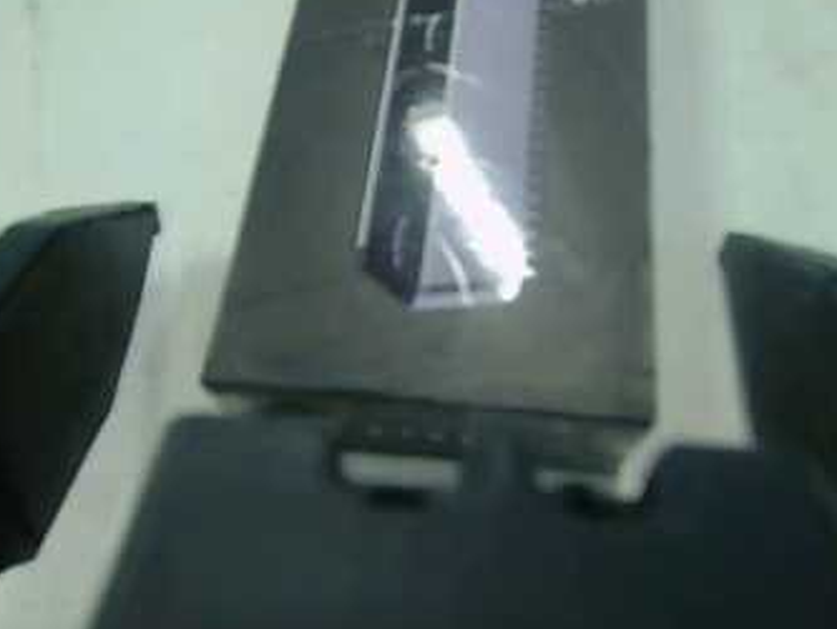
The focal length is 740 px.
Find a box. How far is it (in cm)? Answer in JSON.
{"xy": [441, 272], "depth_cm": 9.4}
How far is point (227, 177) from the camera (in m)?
0.130
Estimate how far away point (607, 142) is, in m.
0.101
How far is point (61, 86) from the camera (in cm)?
14.0
